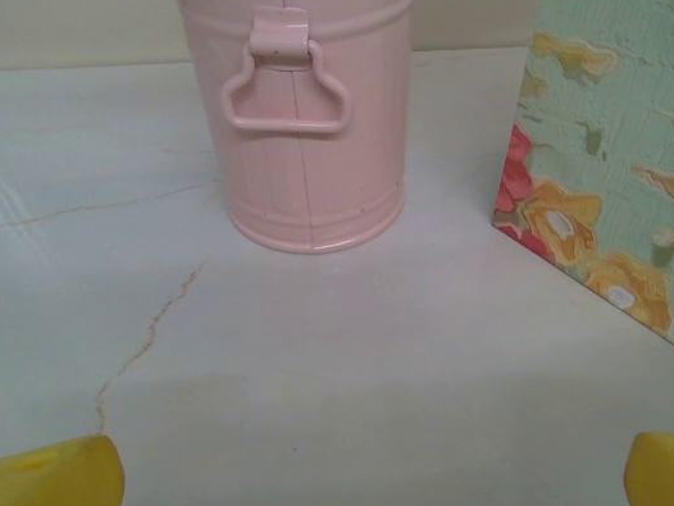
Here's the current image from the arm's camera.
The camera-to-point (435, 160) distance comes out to 284 millimeters.
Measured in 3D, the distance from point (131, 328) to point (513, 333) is 154 millimeters.
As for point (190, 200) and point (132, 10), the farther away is point (132, 10).
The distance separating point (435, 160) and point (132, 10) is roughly 278 millimeters.
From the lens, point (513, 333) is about 196 millimeters away.
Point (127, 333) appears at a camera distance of 206 millimeters.
